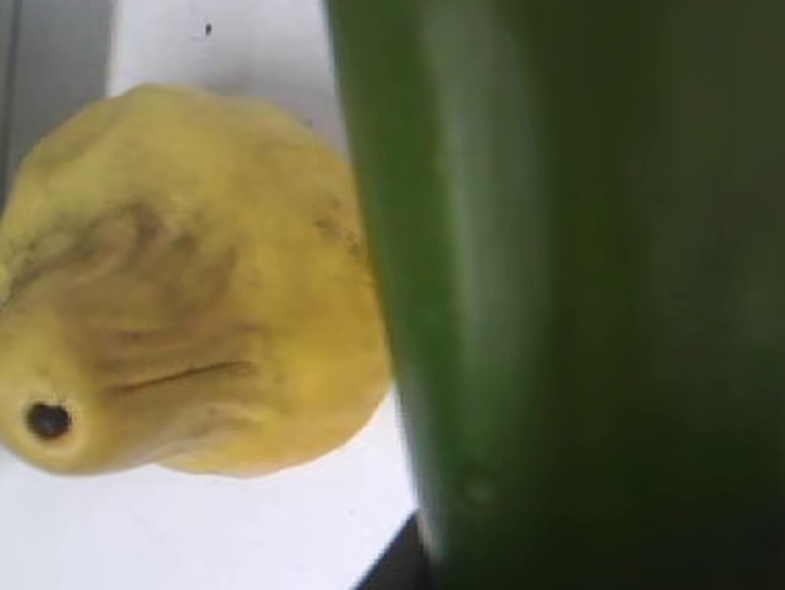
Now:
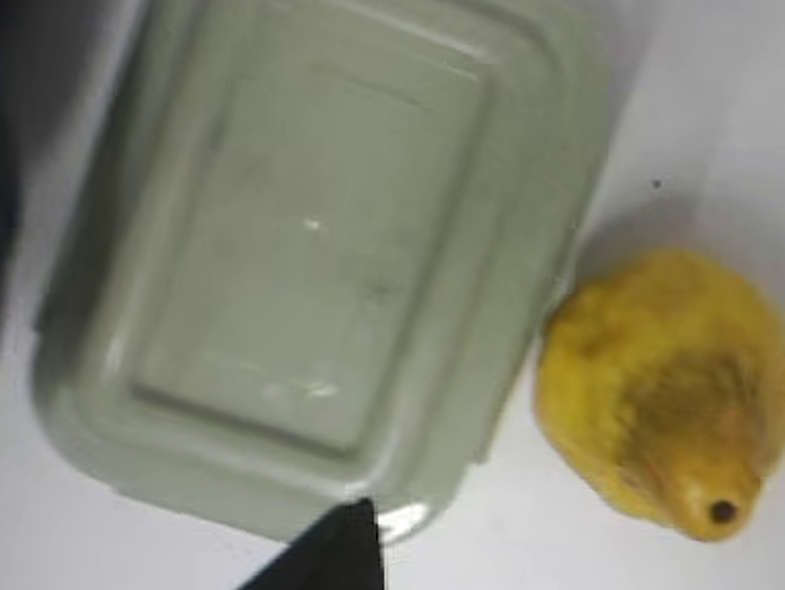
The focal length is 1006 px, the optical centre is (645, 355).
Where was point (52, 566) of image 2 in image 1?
out of view
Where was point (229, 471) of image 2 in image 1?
out of view
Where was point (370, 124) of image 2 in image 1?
out of view
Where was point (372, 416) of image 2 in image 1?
out of view
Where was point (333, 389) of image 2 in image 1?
out of view
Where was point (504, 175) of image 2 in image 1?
out of view
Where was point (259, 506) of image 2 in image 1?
out of view
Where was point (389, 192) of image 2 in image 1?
out of view
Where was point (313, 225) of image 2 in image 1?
out of view
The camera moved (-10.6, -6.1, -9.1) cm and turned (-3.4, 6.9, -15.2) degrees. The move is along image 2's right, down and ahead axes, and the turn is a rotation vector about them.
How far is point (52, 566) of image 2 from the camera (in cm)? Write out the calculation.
Same point in image 1: out of view, so can't triangulate
Depth by eye ≈ 29.3 cm
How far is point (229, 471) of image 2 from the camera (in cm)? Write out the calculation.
Same point in image 1: out of view, so can't triangulate
Depth by eye ≈ 23.4 cm
